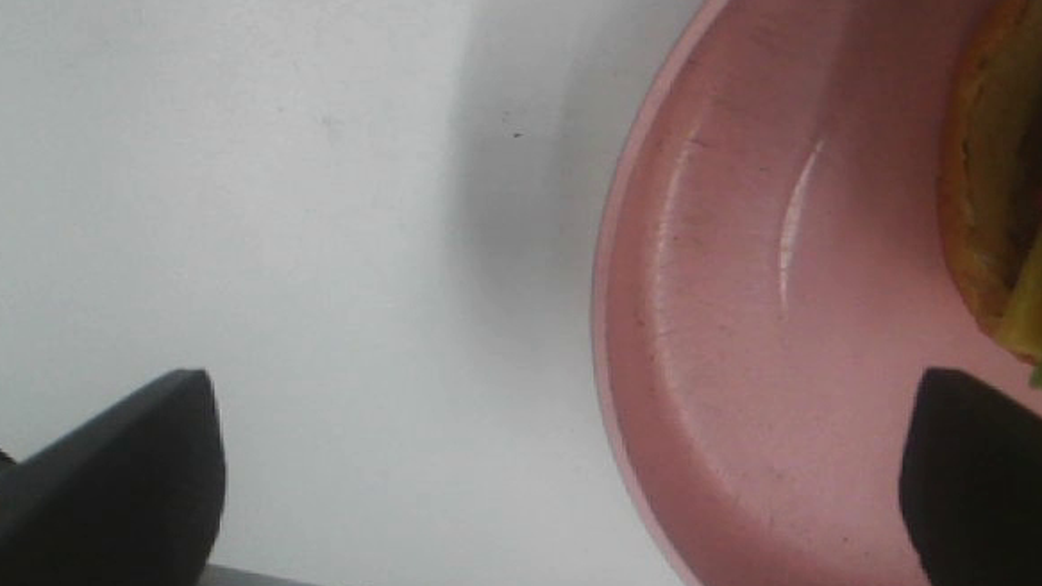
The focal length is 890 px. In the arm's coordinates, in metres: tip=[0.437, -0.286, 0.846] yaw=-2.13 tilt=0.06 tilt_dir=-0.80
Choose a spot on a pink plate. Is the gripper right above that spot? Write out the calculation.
Pink plate: pixel (776, 299)
Spot straight below the gripper: (546, 228)
Offset right in the image ≈ 0.053 m
Offset up in the image ≈ -0.017 m
Image right, in the arm's axes = (cos(yaw), sin(yaw)) = (cos(-2.13), sin(-2.13)) = (-0.531, -0.848)
Image up, in the arm's axes = (-sin(yaw), cos(yaw)) = (0.848, -0.531)
Move = offset right * image right + offset up * image up = 0.053 * (-0.531, -0.848) + (-0.017) * (0.848, -0.531) = (-0.043, -0.036) m
New position = tip + move = (0.437, -0.286) + (-0.043, -0.036) = (0.394, -0.322) m
Length of the move = sqrt((-0.043)^2 + (-0.036)^2) = 0.056 m
Lined up (within 0.02 m)? 0.056 >= 0.02, so no
